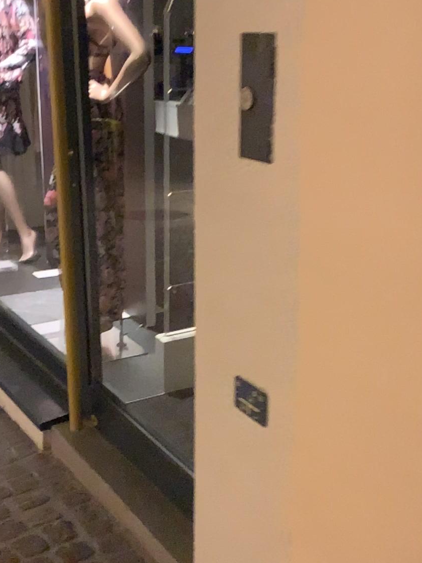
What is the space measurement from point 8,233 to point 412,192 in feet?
13.3

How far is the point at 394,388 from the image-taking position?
115 centimetres

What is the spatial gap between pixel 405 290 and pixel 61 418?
6.46 feet

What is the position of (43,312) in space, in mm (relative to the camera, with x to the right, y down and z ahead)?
(-742, 140, 3536)

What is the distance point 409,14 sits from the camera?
3.32 feet

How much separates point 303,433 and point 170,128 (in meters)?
1.34

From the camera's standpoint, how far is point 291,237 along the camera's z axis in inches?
52.5

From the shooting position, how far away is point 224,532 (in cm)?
173

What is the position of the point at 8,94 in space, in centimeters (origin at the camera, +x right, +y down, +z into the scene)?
(-116, -107, 463)

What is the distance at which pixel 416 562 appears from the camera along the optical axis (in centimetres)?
117

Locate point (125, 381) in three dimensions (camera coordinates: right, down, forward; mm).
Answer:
(-333, 391, 3128)

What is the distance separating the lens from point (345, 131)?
1.16 meters

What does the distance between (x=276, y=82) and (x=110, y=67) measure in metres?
1.21

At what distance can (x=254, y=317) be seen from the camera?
1502 mm

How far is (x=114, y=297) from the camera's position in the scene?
272 centimetres

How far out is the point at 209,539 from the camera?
5.84 feet
